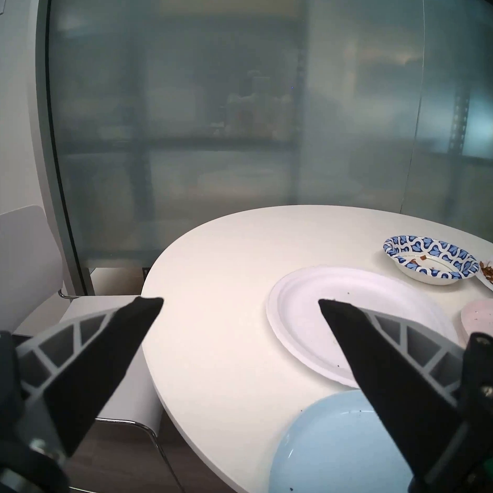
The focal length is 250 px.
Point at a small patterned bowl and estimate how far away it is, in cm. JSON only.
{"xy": [446, 263], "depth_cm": 48.4}
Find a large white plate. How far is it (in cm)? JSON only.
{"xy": [297, 321], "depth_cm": 33.8}
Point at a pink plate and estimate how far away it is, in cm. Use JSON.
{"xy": [484, 312], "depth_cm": 34.1}
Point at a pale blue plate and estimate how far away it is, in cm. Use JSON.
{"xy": [337, 451], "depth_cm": 18.9}
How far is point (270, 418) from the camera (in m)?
0.22
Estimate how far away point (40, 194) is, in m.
0.82
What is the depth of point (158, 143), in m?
0.87
